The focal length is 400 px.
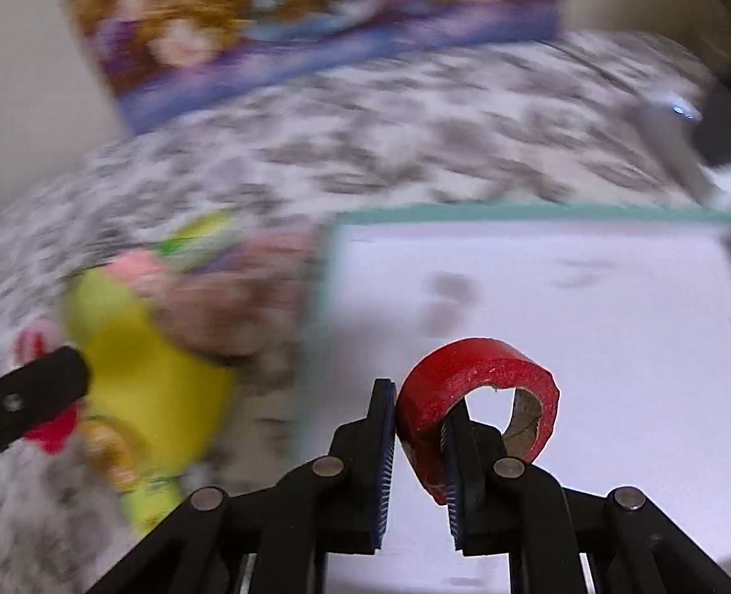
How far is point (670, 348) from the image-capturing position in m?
0.179

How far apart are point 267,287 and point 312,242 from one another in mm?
59

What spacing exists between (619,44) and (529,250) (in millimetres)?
350

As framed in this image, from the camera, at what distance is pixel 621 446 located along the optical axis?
0.166 m

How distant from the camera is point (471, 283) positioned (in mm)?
234

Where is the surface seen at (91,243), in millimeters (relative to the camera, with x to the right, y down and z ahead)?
(-323, -59, 379)

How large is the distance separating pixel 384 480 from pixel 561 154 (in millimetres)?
283

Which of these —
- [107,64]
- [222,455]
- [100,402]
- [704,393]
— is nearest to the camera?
[704,393]

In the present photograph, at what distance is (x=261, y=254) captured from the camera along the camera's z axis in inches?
9.22

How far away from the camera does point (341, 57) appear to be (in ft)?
1.297

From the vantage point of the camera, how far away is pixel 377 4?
0.341 metres

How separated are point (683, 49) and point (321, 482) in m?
0.591

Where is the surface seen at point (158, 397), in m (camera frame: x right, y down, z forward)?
(-0.121, 0.058, 0.203)

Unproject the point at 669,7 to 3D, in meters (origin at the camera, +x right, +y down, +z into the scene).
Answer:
(0.400, -0.401, 0.307)

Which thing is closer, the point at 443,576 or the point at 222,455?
the point at 443,576

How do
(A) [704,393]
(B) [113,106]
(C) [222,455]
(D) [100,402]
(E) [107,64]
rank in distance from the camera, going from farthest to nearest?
(B) [113,106] → (E) [107,64] → (C) [222,455] → (D) [100,402] → (A) [704,393]

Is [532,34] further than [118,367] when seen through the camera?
Yes

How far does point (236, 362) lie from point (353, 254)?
10.7 centimetres

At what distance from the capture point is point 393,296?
9.59 inches

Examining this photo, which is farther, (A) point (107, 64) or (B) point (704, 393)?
(A) point (107, 64)

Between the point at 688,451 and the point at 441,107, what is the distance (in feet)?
1.082

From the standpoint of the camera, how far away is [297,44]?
383 mm

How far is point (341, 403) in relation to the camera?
0.220 meters
